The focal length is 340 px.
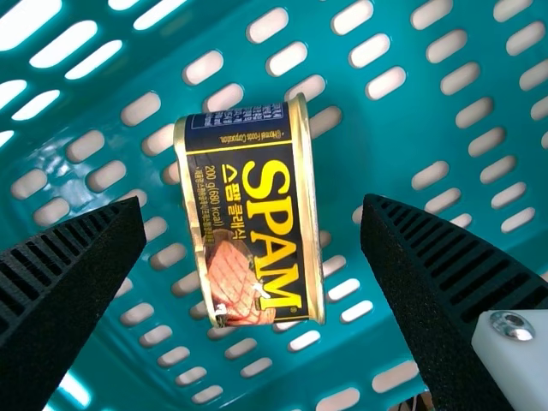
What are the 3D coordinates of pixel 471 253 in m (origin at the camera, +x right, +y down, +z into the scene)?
(0.052, 0.014, 0.087)

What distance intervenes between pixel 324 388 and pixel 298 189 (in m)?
0.132

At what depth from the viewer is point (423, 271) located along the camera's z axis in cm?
8.6

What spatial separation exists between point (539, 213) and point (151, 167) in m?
0.222

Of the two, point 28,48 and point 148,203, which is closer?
point 28,48

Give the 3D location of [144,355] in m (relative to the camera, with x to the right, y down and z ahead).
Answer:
(-0.080, 0.096, 0.204)

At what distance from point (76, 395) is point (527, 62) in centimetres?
29.2

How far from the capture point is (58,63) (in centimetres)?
12.1

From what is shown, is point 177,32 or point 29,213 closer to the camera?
point 177,32

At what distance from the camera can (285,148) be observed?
12.2cm

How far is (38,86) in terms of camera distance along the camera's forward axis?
12.7 centimetres

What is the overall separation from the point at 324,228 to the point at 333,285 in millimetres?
37

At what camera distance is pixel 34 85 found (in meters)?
0.124

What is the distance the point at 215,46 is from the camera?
0.534 ft

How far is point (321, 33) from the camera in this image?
163mm

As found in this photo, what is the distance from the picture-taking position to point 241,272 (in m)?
0.134

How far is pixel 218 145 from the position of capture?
0.123 m

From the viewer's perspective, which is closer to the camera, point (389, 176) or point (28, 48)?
point (28, 48)

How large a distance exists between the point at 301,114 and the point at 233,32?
69 mm

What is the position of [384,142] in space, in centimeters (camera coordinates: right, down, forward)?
(5.9, -3.1, 17.9)

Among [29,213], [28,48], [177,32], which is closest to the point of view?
[28,48]

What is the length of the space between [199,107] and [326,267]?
0.114 metres

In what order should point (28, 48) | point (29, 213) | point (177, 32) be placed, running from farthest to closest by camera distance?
point (29, 213) → point (177, 32) → point (28, 48)
